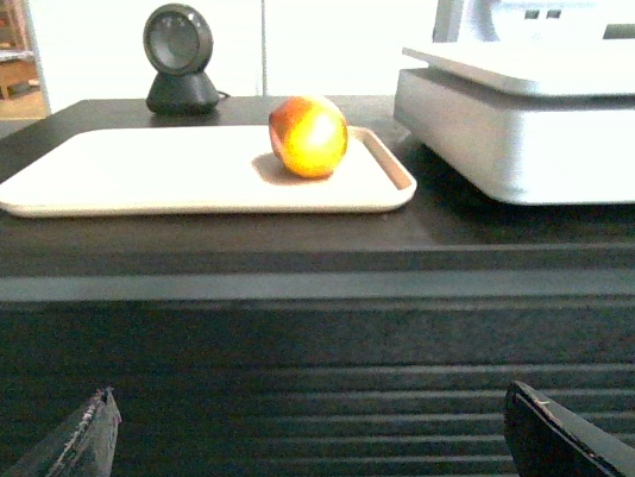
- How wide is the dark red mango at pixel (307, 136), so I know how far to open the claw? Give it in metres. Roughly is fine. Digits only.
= 0.06
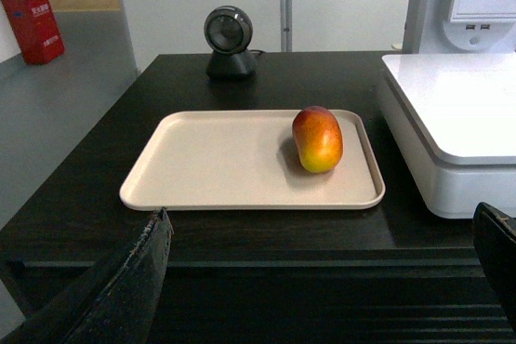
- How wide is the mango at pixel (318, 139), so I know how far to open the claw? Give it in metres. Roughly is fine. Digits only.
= 0.06
